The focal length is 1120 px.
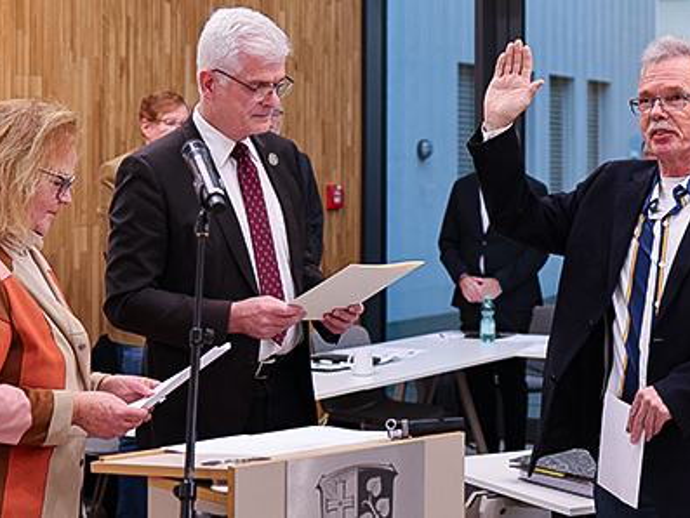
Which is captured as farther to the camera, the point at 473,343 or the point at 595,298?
the point at 473,343

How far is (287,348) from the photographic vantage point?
2.64 meters

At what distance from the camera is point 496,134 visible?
2393 mm

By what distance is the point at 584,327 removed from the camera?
93.7 inches

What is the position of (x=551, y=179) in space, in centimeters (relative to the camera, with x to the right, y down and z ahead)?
(133, -51, 717)

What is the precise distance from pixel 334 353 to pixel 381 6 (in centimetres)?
333

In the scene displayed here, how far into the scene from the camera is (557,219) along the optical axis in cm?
260

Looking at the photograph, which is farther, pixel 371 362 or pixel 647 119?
pixel 371 362

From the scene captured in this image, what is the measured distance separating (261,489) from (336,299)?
72cm

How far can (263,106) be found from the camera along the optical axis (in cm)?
255

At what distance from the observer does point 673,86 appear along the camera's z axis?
2351 millimetres

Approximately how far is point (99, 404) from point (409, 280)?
220 inches

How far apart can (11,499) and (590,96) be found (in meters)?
5.58

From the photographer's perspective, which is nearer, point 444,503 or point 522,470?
point 444,503

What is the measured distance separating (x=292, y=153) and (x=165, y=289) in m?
0.52

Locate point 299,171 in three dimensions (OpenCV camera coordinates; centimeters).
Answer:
(-11, -22, 285)

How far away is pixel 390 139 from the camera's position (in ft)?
25.3

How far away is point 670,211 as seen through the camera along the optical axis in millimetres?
2357

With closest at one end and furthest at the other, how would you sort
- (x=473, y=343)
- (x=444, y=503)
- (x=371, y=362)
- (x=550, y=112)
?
(x=444, y=503)
(x=371, y=362)
(x=473, y=343)
(x=550, y=112)

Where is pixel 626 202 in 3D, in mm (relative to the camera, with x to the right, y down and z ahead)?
(609, -122, 2407)

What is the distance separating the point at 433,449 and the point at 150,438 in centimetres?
89

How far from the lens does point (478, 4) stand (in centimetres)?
731

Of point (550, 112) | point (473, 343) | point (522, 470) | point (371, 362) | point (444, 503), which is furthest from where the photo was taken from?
point (550, 112)
